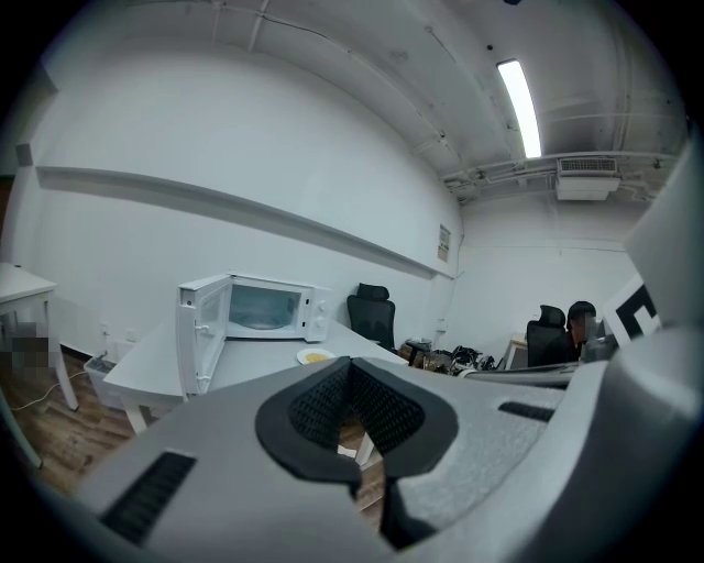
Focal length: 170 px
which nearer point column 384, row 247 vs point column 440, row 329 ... Point column 384, row 247.
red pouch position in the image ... Can't see any red pouch.
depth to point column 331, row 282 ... 5ft.
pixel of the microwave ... column 262, row 308
